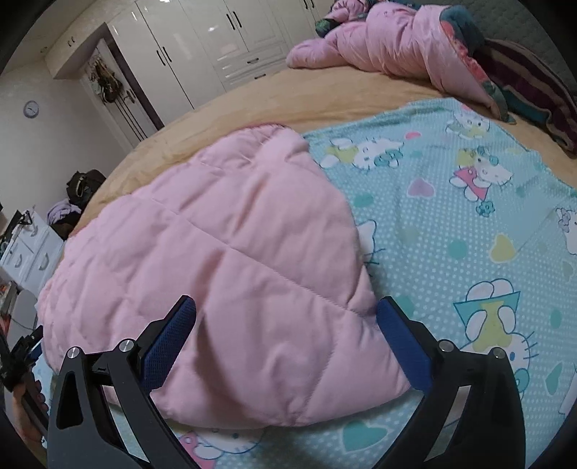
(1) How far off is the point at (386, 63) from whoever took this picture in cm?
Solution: 47.6 cm
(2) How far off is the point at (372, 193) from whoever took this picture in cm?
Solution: 22.7 cm
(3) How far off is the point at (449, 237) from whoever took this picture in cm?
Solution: 16.2 cm
